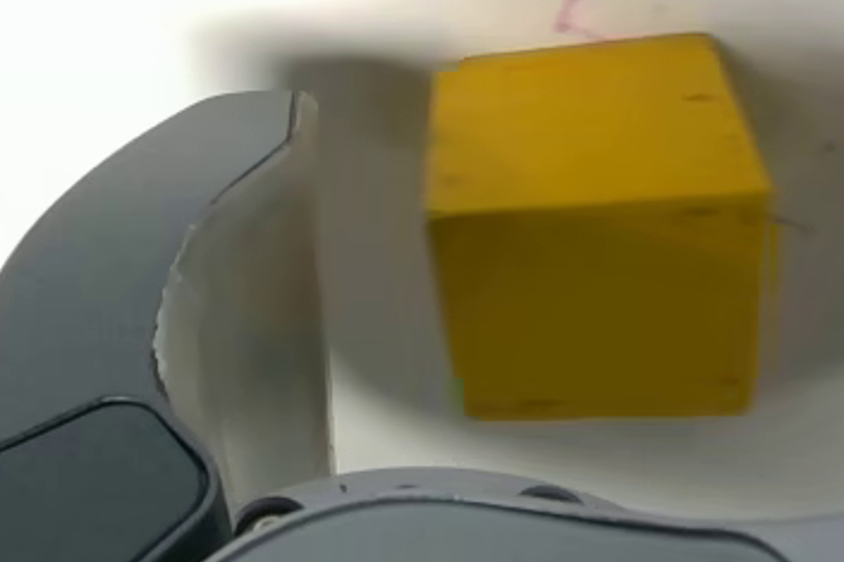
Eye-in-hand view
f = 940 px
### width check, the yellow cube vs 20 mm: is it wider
Yes.

